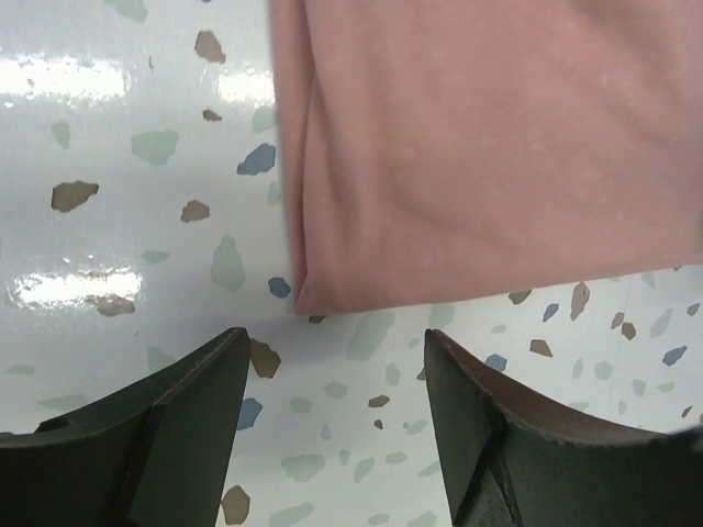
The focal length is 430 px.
Along the viewing direction, how far away is the point at x=30, y=327? No need to be exact.
0.15 metres
What's the 3D distance the point at x=455, y=142 to the point at x=442, y=242? No need to be exact.
0.04 metres
What's the camera depth reading for the point at x=185, y=435? No need to be exact.
0.09 metres
If I'm looking through this camera, how far away is the point at x=509, y=88? No need to be exact.
0.17 metres
If I'm looking through this camera, how far away is the point at x=90, y=189? No need to be exact.
0.14 metres
What's the as-the-crow-flies distance from the point at x=243, y=433 to the point at x=185, y=435? No need to be exact.
0.10 metres
I'm wondering how far the point at x=90, y=189 is from the point at x=30, y=327. No need to be exact.
0.05 metres
